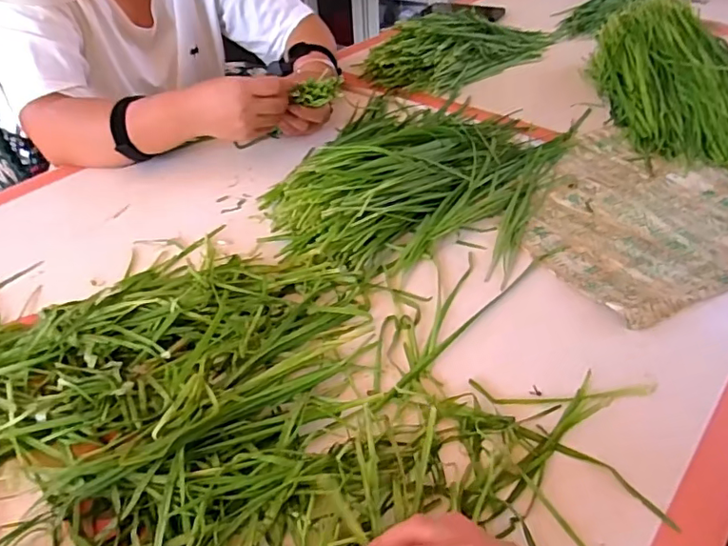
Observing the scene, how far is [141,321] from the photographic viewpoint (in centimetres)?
44.7

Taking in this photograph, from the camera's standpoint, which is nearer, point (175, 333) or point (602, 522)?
point (602, 522)

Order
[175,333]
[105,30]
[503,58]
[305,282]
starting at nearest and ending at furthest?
1. [175,333]
2. [305,282]
3. [105,30]
4. [503,58]

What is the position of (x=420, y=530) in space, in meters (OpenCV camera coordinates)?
(0.030, 0.137, 0.283)

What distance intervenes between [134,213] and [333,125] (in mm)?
294

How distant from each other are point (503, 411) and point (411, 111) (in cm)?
49.3

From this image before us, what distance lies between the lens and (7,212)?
2.063ft

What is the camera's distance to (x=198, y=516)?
1.074 ft

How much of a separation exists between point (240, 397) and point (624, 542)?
10.64 inches

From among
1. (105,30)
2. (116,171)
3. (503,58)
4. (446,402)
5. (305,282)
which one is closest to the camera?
(446,402)

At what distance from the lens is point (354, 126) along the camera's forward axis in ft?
2.400

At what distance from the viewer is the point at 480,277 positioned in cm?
50.7

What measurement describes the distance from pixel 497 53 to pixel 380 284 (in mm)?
564

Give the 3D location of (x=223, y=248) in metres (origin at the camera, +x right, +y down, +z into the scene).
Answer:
(-0.146, -0.026, 0.550)

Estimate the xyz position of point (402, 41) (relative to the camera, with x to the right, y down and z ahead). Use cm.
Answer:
(5.8, -35.1, 80.6)

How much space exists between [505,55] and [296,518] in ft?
2.620

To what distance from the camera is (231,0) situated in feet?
2.849

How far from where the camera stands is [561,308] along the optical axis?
0.457 meters

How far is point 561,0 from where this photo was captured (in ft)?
3.970

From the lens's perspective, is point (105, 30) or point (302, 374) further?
point (105, 30)

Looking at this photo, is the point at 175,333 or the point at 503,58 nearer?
the point at 175,333

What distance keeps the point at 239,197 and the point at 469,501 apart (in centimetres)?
42.6

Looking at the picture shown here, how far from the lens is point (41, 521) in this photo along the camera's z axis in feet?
1.128
